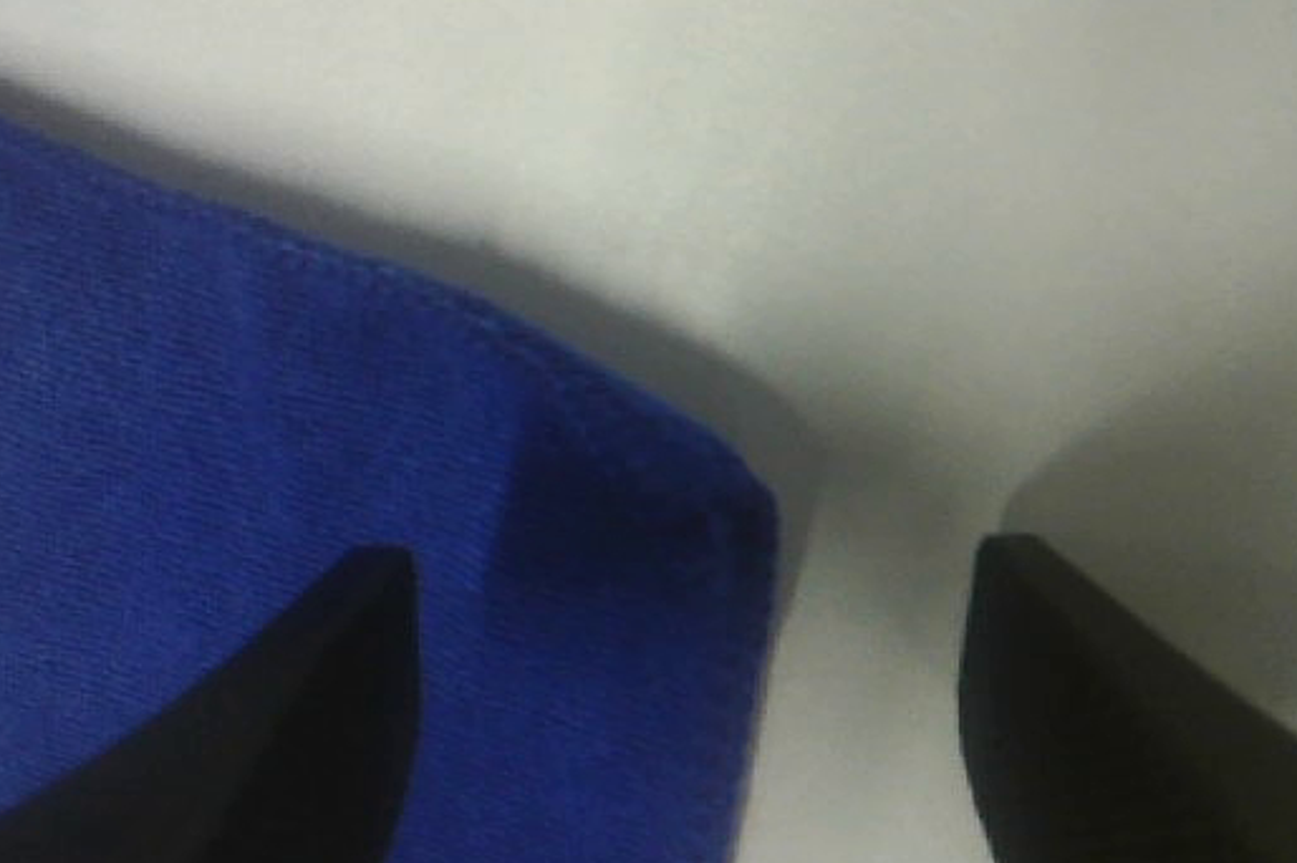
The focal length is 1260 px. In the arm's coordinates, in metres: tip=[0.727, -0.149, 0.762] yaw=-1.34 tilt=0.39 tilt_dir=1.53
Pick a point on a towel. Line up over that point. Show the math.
Towel: at (261, 478)
Where the gripper would land: (732, 575)
Gap right in the image ≈ -0.058 m
Gap up in the image ≈ 0.003 m
Image right, in the arm's axes = (cos(yaw), sin(yaw)) = (cos(-1.34), sin(-1.34)) = (0.229, -0.973)
Image up, in the arm's axes = (-sin(yaw), cos(yaw)) = (0.973, 0.229)
Move = gap right × image right + gap up × image up = -0.058 × (0.229, -0.973) + 0.003 × (0.973, 0.229) = (-0.010, 0.057) m
Goal = tip + move = (0.727, -0.149) + (-0.010, 0.057) = (0.717, -0.092) m
Distance to move = √((-0.010)² + 0.057²) = 0.058 m
Lined up before moving (within 0.02 m)? 0.058 ≥ 0.02, so no
